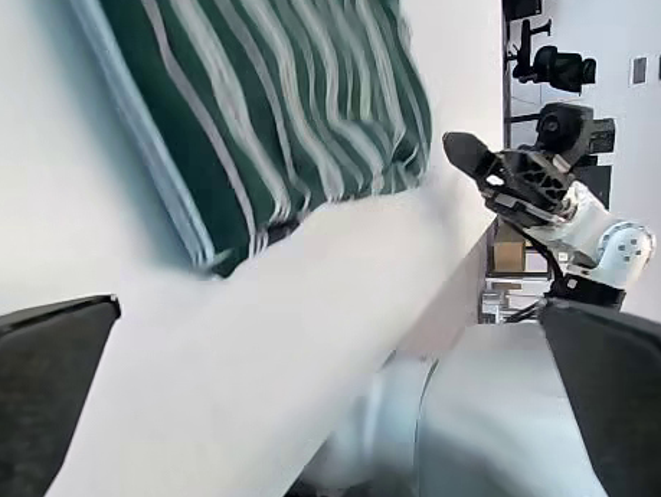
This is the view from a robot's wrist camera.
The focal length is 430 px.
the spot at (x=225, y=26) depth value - 16.7 centimetres.
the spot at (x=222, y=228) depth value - 15.8 centimetres.
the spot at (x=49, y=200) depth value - 11.6 centimetres.
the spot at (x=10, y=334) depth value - 6.0 centimetres.
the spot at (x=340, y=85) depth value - 25.9 centimetres.
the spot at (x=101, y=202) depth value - 12.8 centimetres.
